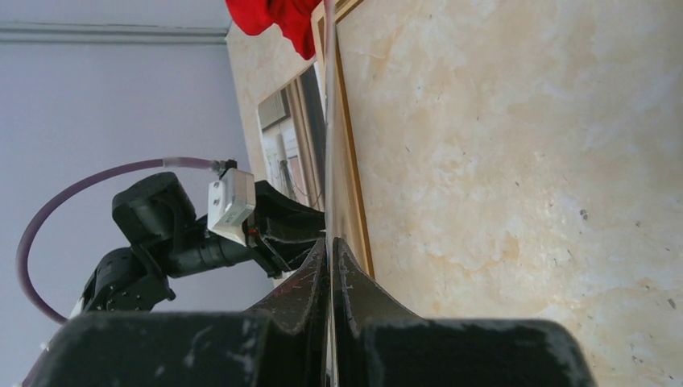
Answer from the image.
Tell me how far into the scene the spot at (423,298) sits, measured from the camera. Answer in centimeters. around 34.5 cm
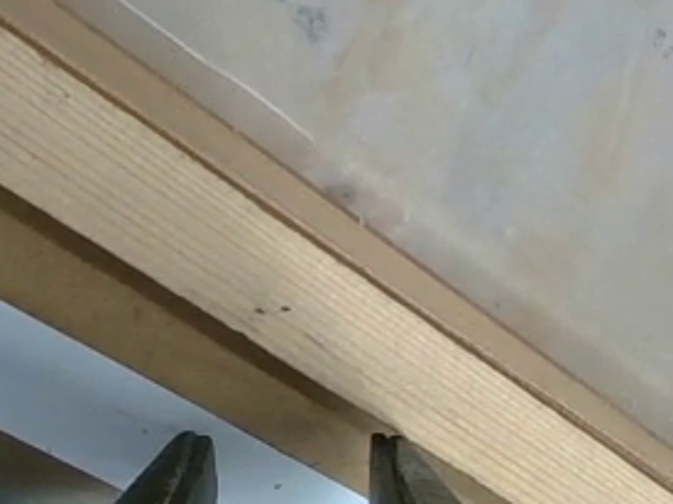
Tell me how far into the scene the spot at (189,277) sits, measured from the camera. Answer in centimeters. around 13.5 cm
